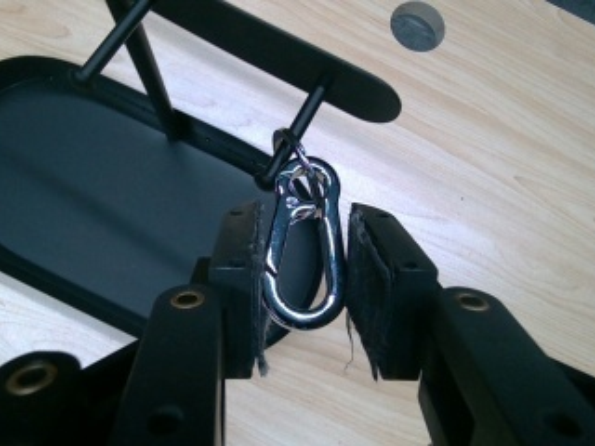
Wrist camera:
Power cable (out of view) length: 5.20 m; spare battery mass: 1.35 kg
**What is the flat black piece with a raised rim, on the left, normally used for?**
It looks like a tray, which is normally used for holding or carrying small items.

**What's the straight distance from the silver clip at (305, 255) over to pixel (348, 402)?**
About 114 millimeters.

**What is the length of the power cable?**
5.20 m

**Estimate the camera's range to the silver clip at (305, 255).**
About 314 millimeters.

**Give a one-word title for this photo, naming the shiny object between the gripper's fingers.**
Carabiner

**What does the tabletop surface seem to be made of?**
Light wood or wood-look laminate

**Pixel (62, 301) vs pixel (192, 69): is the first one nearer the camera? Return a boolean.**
True

